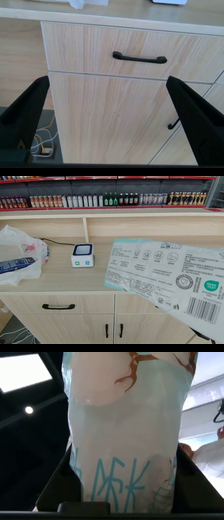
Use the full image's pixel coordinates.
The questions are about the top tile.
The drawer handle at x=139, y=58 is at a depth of thirty-three centimetres.
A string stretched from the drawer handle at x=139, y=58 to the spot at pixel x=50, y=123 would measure one hundred six centimetres.
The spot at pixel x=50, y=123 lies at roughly one hundred seventeen centimetres from the camera.
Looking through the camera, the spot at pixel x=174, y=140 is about sixty-two centimetres away.
